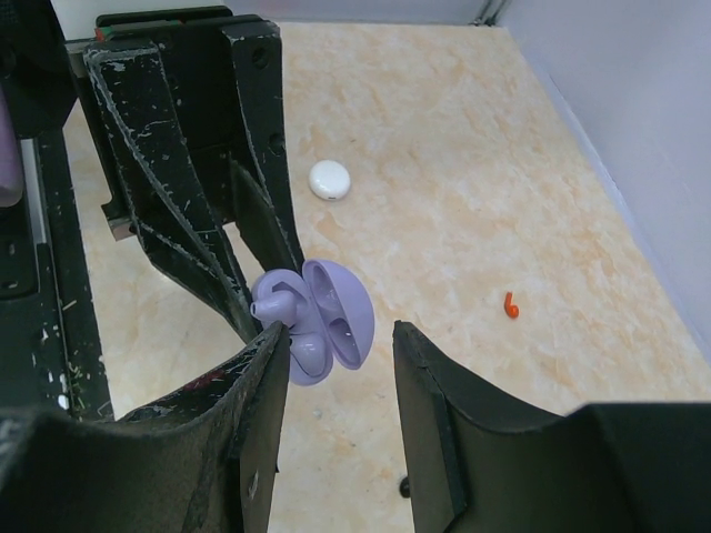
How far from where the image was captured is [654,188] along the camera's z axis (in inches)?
24.49

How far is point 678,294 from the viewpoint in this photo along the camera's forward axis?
61.6cm

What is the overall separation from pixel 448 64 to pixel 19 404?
26.89 inches

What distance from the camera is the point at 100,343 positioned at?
0.378 m

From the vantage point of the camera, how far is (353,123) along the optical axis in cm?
56.8

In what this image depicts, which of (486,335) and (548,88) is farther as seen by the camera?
(548,88)

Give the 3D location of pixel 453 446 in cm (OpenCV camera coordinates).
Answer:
(1.6, 2.8, 6.9)

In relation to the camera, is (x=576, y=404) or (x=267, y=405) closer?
(x=267, y=405)

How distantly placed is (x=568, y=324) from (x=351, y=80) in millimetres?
432

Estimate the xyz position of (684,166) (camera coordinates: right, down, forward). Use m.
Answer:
(0.445, -0.141, 0.581)

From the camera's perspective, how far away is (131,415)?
0.237ft

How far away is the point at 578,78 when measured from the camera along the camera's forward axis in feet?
2.275

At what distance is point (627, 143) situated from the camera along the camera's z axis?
2.118ft

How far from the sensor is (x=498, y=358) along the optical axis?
492mm

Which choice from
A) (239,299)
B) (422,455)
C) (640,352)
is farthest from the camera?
(640,352)

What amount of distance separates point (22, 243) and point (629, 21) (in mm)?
792

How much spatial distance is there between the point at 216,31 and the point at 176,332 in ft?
0.989
